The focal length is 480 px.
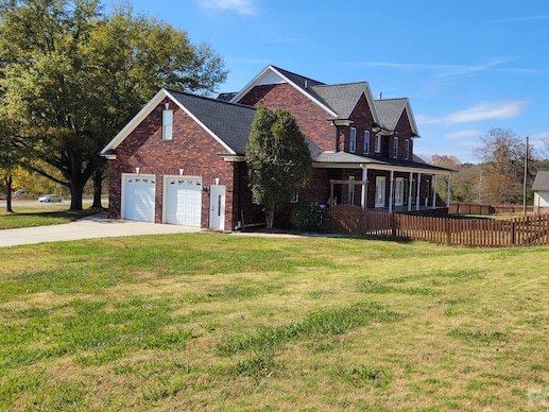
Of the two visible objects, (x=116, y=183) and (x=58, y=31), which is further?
(x=58, y=31)

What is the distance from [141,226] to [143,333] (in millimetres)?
15996

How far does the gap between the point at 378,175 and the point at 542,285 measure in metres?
22.1

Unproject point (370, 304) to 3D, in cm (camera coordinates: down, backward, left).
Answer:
(154, -750, -150)

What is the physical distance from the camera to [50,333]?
6328 millimetres

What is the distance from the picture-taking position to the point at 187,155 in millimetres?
22187

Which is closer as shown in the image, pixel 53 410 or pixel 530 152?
pixel 53 410

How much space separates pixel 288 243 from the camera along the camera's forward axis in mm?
16873

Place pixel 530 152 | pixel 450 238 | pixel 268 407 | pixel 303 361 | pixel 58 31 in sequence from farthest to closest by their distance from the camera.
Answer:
pixel 530 152 > pixel 58 31 > pixel 450 238 > pixel 303 361 > pixel 268 407

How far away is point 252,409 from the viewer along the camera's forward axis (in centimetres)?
417

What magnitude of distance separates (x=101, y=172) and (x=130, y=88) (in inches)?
259

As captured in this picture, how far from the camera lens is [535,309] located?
6.81 metres

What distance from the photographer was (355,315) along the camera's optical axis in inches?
268

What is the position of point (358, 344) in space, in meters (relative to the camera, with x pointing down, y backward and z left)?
(1.63, -5.63, -0.99)

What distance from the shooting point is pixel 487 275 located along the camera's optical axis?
9.66m

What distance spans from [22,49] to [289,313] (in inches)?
1142

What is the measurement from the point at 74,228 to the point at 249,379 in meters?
17.7

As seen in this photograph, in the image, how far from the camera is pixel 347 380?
4662mm

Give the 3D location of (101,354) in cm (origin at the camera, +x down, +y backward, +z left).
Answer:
(167, -554, 194)

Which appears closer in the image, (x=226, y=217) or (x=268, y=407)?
(x=268, y=407)

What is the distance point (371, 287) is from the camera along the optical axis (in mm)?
8881

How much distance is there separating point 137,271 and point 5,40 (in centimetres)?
2408

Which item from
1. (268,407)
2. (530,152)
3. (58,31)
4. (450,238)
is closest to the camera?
(268,407)
